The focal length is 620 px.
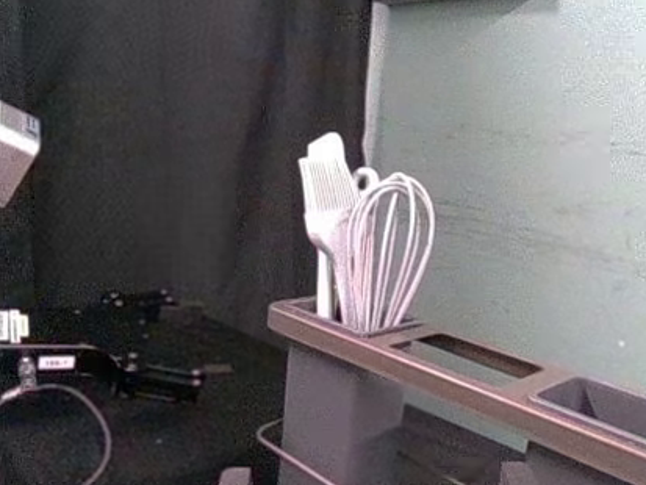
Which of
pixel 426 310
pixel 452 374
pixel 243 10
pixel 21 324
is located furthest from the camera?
pixel 426 310

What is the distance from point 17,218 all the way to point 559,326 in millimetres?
713

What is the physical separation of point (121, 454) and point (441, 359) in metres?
0.573

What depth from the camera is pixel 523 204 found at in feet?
2.745

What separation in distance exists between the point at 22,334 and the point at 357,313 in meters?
0.212

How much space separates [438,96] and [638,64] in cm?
27.8

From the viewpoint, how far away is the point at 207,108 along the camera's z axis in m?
0.890

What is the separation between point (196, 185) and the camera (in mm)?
910

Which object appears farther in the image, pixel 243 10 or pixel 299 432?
pixel 243 10

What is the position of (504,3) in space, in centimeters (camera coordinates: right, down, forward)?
(24.6, -32.3, 83.5)

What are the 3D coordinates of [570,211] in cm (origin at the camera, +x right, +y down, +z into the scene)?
(32.1, -3.9, 79.3)

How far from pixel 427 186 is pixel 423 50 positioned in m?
0.204

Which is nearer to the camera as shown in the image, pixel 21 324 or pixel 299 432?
pixel 299 432

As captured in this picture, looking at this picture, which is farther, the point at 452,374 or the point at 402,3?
the point at 402,3

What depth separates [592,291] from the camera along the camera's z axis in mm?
780

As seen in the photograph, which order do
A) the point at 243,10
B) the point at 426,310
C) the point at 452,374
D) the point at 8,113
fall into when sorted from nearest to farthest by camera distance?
1. the point at 452,374
2. the point at 8,113
3. the point at 243,10
4. the point at 426,310

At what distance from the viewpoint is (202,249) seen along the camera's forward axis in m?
0.937

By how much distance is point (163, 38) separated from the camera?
839 millimetres

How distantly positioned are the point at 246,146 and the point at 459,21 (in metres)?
0.358

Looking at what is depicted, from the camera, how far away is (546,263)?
0.819 m

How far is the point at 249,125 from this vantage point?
0.925 m

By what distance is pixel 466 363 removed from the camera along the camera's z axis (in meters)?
0.905

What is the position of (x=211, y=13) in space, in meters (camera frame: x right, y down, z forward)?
(-0.154, -0.318, 0.863)
